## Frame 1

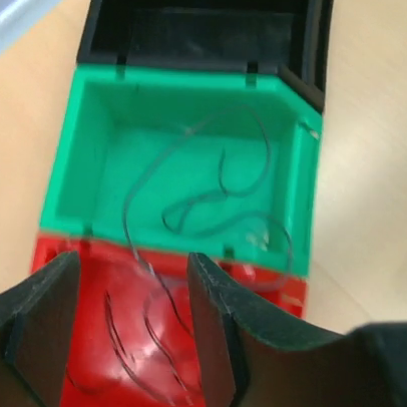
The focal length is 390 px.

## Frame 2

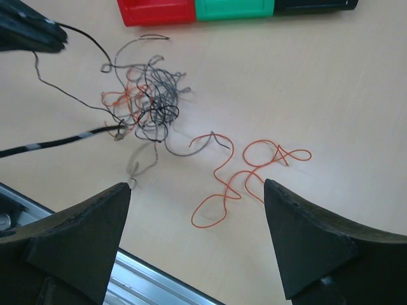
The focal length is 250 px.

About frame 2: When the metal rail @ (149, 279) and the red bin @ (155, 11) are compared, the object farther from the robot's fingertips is the red bin.
